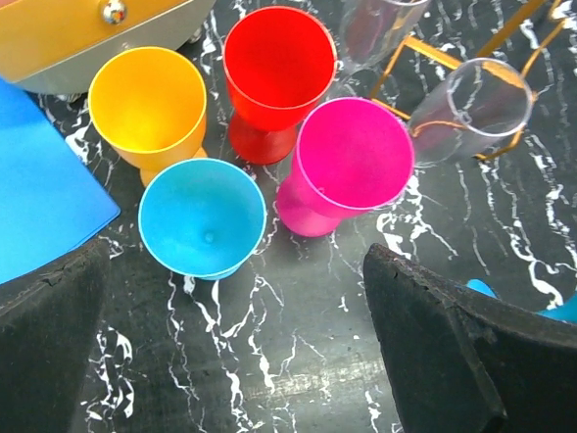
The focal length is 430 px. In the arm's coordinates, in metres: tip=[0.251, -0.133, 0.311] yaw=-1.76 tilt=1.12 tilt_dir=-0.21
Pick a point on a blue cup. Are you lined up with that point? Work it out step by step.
Blue cup: pixel (202, 216)
Going straight down, the gripper lands at: (229, 276)
Gap right in the image ≈ -0.023 m
Gap up in the image ≈ 0.058 m
Image right, in the arm's axes = (cos(yaw), sin(yaw)) = (cos(-1.76), sin(-1.76)) = (-0.188, -0.982)
Image up, in the arm's axes = (-sin(yaw), cos(yaw)) = (0.982, -0.188)
Move = gap right * image right + gap up * image up = -0.023 * (-0.188, -0.982) + 0.058 * (0.982, -0.188) = (0.061, 0.012) m
New position = tip + move = (0.251, -0.133) + (0.061, 0.012) = (0.312, -0.121) m
Distance to move = sqrt(0.061^2 + 0.012^2) = 0.062 m
Lined up (within 0.02 m)? 0.062 >= 0.02, so no
